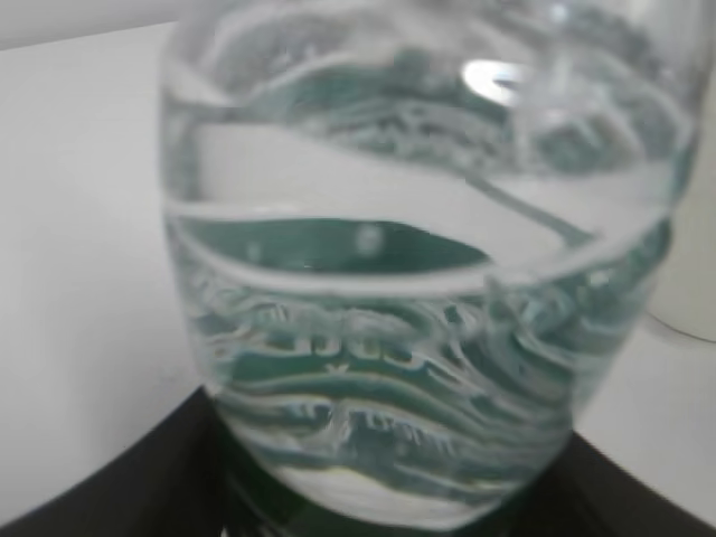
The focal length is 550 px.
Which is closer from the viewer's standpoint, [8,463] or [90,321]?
[8,463]

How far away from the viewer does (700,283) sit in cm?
20.2

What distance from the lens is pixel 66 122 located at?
26.6 centimetres

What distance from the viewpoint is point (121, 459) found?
8.1 cm

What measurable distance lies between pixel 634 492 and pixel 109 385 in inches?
5.29

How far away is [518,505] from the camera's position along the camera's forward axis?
3.80 inches

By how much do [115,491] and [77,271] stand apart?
0.445 ft

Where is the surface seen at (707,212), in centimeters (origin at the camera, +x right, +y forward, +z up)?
(12.5, 19.8, 1.4)

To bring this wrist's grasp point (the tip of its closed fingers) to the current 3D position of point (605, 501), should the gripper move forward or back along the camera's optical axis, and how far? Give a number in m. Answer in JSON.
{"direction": "back", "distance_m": 0.046}

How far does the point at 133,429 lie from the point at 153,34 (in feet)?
0.964

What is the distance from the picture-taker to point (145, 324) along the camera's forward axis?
17.4 cm

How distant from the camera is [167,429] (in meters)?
0.090

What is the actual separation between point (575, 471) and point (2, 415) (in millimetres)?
142

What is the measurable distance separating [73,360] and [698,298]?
211 millimetres

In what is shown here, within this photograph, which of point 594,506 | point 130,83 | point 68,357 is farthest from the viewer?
point 130,83

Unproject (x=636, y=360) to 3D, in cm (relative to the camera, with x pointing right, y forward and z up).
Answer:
(9.1, 18.1, -3.6)

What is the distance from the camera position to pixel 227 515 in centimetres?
10.4

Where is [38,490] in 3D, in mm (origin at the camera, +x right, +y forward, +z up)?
(-76, 132, -57)

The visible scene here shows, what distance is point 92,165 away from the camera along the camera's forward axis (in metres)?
0.240

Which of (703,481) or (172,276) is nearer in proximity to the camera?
(703,481)

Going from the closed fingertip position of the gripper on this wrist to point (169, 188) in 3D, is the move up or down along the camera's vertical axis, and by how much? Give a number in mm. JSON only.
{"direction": "up", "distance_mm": 62}

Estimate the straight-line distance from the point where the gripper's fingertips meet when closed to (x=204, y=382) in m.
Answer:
0.065

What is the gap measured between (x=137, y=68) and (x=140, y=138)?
0.081 meters

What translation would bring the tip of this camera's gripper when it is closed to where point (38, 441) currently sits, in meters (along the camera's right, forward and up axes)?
(-0.084, 0.022, -0.013)

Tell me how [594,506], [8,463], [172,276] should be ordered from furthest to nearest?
[172,276] → [8,463] → [594,506]

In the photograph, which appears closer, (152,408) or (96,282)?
(152,408)

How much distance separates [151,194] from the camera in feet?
0.747
